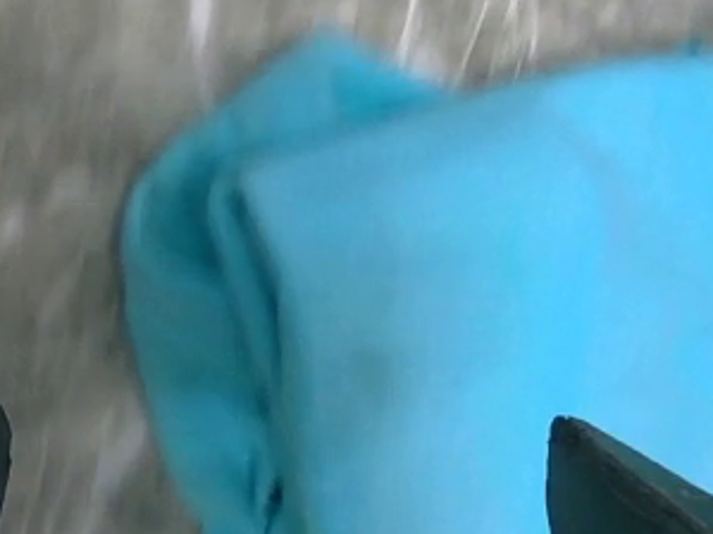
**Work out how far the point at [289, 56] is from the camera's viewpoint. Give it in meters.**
0.21 meters

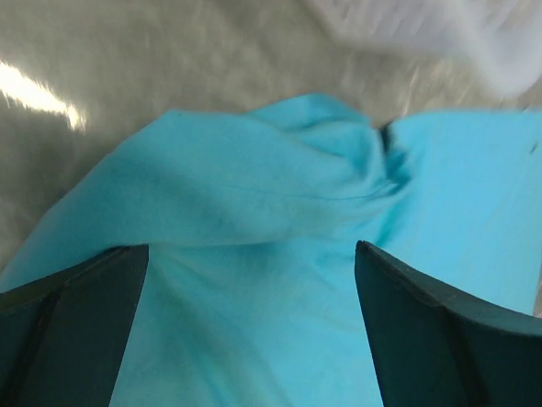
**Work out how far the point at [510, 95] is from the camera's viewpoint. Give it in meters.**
0.15 meters

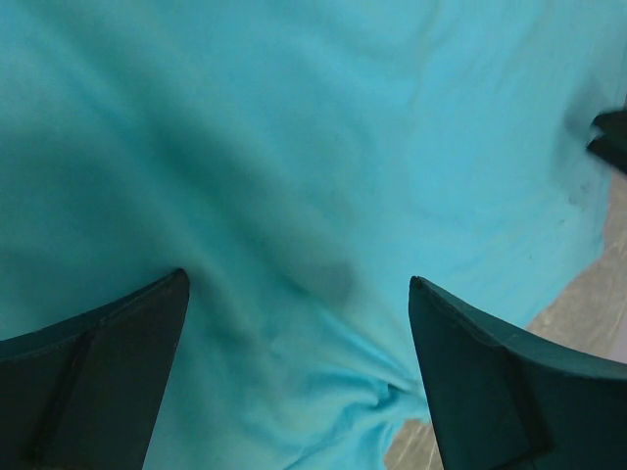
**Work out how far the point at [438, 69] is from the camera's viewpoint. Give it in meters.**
0.21 meters

